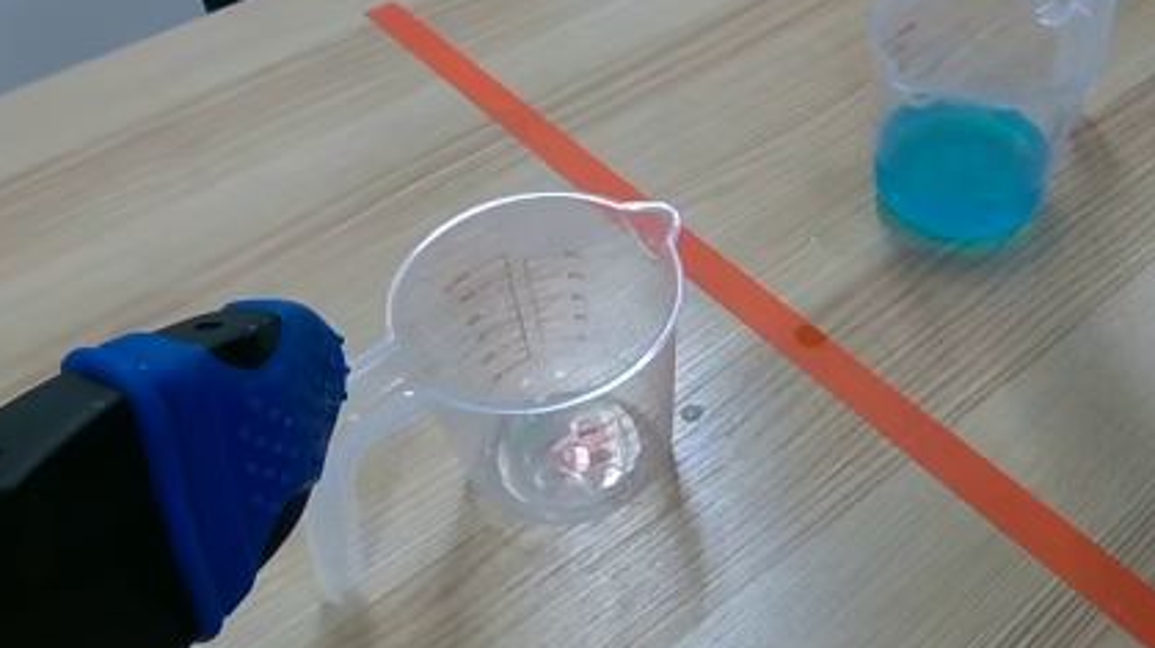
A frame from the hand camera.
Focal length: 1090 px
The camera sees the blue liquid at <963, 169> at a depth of 44.5 centimetres.
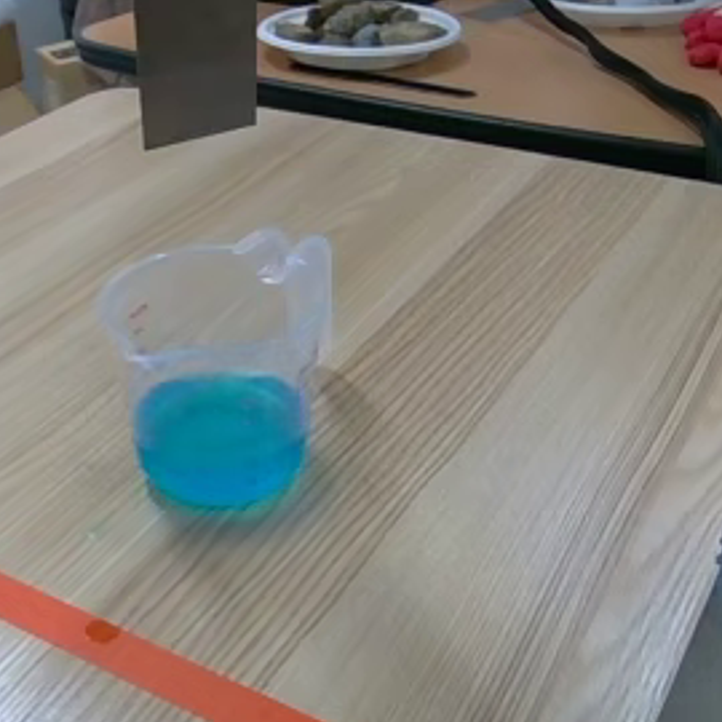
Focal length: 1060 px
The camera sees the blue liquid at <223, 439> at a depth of 42.9 centimetres.
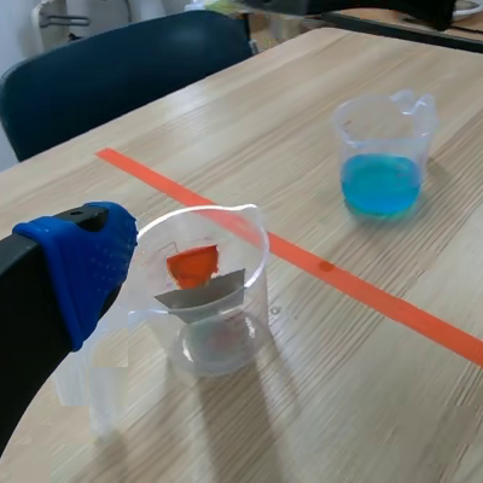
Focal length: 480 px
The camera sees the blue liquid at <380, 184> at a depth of 42.3 centimetres.
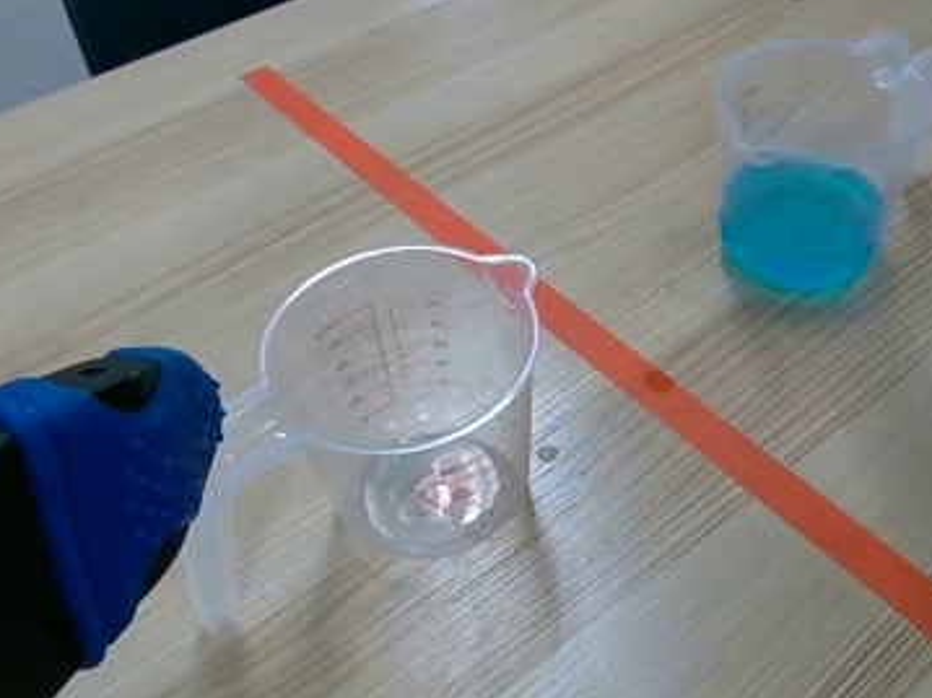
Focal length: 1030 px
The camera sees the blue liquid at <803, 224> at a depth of 44.3 centimetres.
